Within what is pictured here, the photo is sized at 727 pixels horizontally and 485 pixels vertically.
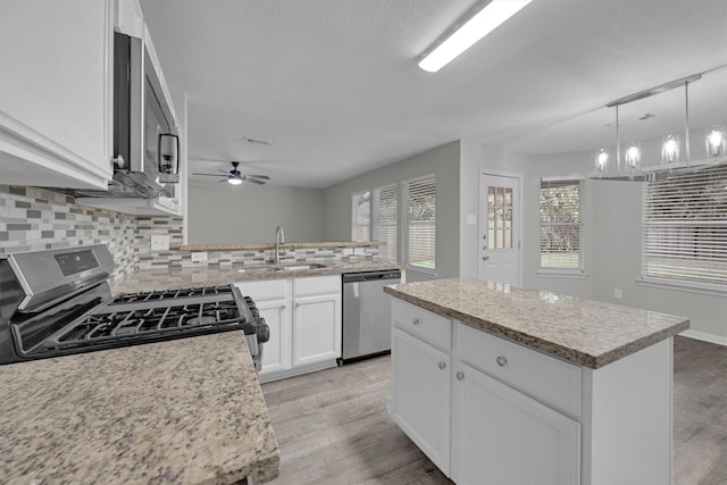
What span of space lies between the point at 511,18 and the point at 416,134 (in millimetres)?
1978

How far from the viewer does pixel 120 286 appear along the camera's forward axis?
175 centimetres

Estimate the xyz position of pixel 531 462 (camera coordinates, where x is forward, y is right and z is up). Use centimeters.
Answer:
(101, 55, -72)

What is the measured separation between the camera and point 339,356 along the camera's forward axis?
269cm

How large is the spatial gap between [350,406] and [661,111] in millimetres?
3829

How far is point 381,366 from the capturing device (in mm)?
2721

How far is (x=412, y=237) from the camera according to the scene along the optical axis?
482cm

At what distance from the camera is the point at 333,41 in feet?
6.09

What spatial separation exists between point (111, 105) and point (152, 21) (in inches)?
52.7

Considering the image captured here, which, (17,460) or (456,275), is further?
(456,275)

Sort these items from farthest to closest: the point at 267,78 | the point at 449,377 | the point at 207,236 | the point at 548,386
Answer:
1. the point at 207,236
2. the point at 267,78
3. the point at 449,377
4. the point at 548,386

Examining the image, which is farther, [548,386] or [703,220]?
[703,220]

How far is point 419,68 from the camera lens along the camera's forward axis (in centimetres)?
217

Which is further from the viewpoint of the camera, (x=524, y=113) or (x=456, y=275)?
(x=456, y=275)

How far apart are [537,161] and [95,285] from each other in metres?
5.08

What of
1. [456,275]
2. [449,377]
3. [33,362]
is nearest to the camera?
[33,362]

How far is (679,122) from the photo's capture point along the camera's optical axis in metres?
3.18

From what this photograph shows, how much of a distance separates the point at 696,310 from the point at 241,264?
4.94 m

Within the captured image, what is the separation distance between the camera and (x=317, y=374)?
2.57 m

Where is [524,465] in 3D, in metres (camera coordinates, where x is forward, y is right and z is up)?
(1.03, 0.54, -0.75)

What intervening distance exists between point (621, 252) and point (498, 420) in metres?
4.21

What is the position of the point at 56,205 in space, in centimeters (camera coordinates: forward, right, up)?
(128, -128, 16)

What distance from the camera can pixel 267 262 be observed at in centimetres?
291
